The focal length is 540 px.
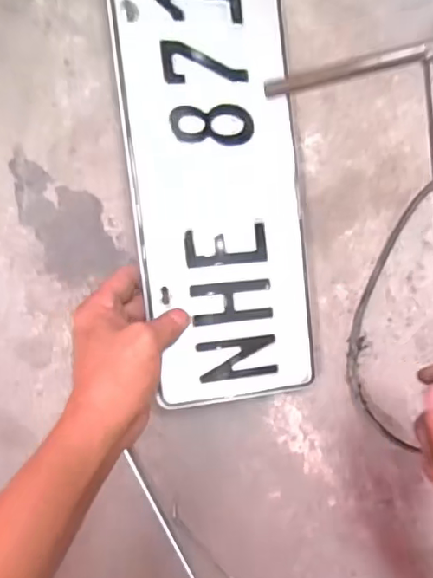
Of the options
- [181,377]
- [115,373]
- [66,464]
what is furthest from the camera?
[181,377]

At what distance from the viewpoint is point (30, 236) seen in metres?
0.479

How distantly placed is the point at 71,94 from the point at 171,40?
0.095 m

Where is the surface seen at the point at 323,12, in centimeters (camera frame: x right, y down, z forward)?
(8.7, -21.9, 48.8)

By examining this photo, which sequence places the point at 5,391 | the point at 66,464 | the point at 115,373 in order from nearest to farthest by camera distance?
the point at 66,464
the point at 115,373
the point at 5,391

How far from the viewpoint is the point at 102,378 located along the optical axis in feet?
1.158

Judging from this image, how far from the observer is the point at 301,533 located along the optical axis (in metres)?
0.475

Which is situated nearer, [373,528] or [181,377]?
[181,377]

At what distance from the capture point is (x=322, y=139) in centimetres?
48.4

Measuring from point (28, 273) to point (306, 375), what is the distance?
25.4cm

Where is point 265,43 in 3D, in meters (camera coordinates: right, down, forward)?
(0.039, -0.190, 0.473)

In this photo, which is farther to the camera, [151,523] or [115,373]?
[151,523]

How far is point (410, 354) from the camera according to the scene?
48.3 centimetres

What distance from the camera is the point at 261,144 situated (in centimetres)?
46.4

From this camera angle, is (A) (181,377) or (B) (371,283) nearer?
(A) (181,377)

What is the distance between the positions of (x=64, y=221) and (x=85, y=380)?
6.91 inches

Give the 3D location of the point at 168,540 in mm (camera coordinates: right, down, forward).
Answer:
(-45, 231, 472)

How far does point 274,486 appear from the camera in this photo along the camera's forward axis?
477 mm

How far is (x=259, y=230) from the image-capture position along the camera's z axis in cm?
45.9

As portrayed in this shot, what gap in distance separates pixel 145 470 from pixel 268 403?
0.127 meters

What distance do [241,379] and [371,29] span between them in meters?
0.306

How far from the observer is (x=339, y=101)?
48.6cm

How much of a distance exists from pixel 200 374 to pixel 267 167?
0.176 meters
